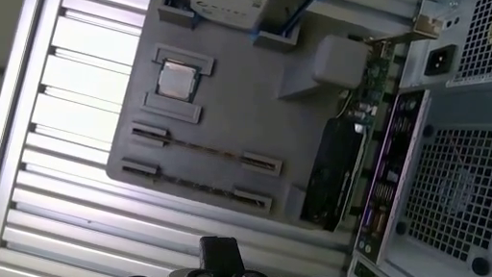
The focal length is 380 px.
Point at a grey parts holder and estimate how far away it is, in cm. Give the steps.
Position in the image: (226, 144)
Opposite edges: (212, 204), (255, 37)
Span in pixels = sqrt((255 - 212)^2 + (204 - 37)^2) = 172 px
True span ≈ 16.4 cm
Depth = focal length * true span / span in pixels = 380 * 16.4 / 172 = 36.2 cm
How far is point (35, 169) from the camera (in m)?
0.38
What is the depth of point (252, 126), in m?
0.37
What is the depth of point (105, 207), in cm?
37.6
